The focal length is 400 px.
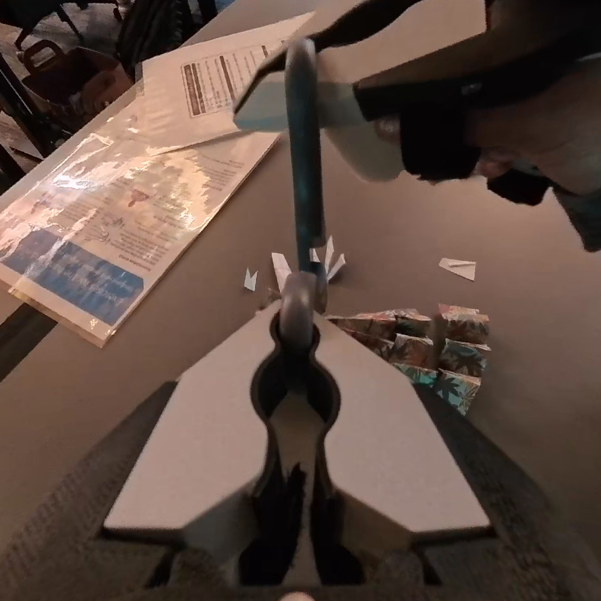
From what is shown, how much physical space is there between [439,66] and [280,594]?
0.141m

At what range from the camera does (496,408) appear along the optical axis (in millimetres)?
261

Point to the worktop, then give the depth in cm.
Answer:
(560, 407), 25.7 cm

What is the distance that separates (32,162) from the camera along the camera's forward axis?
1983 mm

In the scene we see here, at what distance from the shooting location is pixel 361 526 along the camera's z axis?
0.064m

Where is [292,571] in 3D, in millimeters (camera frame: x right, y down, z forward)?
(-5, 163, 221)

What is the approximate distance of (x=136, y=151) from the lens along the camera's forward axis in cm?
47.1

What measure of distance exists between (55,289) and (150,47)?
2.196 metres

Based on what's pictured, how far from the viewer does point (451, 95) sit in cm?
13.0

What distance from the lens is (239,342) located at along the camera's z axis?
109 millimetres

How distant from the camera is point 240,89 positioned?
511mm

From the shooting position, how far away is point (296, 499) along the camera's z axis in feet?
0.796

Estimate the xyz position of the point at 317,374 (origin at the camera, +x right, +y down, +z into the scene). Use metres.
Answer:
(0.004, 0.020, 0.102)

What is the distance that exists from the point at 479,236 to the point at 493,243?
1.2 cm
